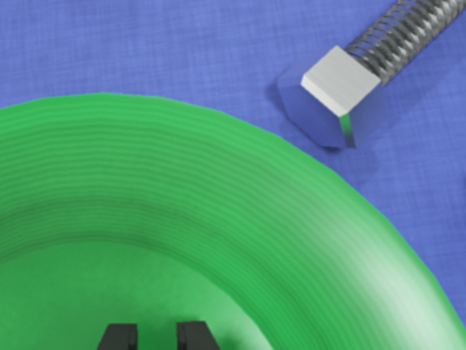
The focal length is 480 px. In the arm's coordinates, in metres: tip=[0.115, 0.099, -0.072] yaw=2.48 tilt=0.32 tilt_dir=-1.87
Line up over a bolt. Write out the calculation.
Bolt: at (390, 43)
Going straight down, the gripper lands at: (160, 345)
Offset right in the picture ≈ 0.082 m
Offset up in the picture ≈ 0.095 m
Picture right, in the arm's axes = (cos(yaw), sin(yaw)) = (cos(2.48), sin(2.48)) = (-0.789, 0.614)
Picture up, in the arm's axes = (-sin(yaw), cos(yaw)) = (-0.614, -0.789)
Move = offset right * picture right + offset up * picture up = 0.082 * (-0.789, 0.614) + 0.095 * (-0.614, -0.789) = (-0.123, -0.025) m
New position = tip + move = (0.115, 0.099) + (-0.123, -0.025) = (-0.008, 0.074) m
Length of the move = sqrt((-0.123)^2 + (-0.025)^2) = 0.126 m
Lined up already (within 0.02 m)? 0.126 >= 0.02, so no
